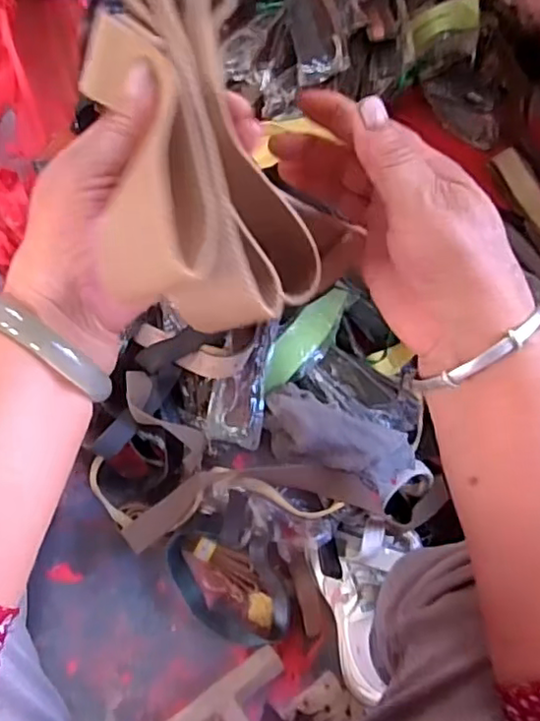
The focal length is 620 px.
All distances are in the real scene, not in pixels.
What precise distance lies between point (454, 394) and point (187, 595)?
52.5 centimetres

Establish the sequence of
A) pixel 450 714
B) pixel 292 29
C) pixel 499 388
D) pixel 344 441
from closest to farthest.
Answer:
pixel 499 388, pixel 450 714, pixel 344 441, pixel 292 29

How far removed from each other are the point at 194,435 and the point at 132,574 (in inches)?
8.43

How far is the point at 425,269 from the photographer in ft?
0.95

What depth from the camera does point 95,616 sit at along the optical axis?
2.420ft

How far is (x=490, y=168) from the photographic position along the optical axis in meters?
0.98

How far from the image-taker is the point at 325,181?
35.1 cm

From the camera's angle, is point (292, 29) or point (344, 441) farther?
point (292, 29)

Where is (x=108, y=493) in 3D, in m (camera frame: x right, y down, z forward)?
(-0.205, 0.166, 0.751)

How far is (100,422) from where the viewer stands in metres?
0.74

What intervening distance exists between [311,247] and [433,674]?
0.896ft

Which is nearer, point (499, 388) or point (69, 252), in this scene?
point (69, 252)

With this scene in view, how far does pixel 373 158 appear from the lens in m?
0.29

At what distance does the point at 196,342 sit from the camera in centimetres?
70.5

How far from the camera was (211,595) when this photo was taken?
752 mm

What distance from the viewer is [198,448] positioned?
68.9cm

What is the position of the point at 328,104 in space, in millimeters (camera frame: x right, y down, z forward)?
(26, -128, 322)

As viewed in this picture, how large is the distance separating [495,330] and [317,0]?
73.6 cm

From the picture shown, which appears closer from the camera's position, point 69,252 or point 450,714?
point 69,252

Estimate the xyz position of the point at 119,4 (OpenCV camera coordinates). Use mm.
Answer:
(-68, -157, 271)

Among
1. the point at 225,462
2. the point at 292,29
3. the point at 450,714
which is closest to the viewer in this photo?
the point at 450,714

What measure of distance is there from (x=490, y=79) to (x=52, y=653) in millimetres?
996

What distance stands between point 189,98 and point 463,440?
0.650ft
